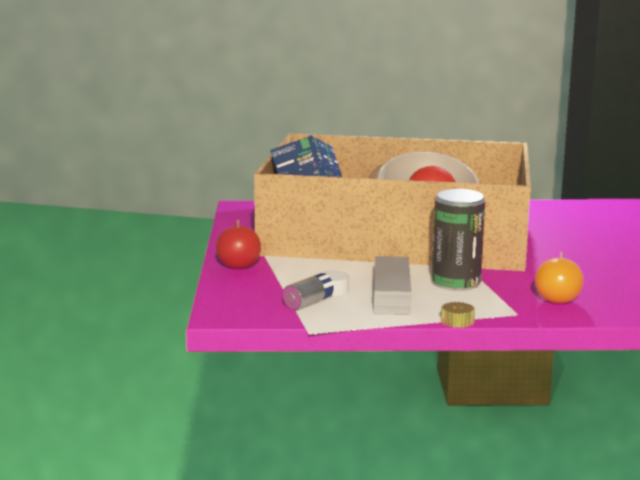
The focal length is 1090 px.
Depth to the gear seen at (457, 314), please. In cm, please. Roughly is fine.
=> approx. 131 centimeters
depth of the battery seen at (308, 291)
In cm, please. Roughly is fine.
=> approx. 136 centimeters
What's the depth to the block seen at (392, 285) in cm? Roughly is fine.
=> approx. 136 centimeters
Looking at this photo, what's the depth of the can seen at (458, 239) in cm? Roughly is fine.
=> approx. 140 centimeters
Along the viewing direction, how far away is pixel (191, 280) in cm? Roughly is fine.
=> approx. 390 centimeters
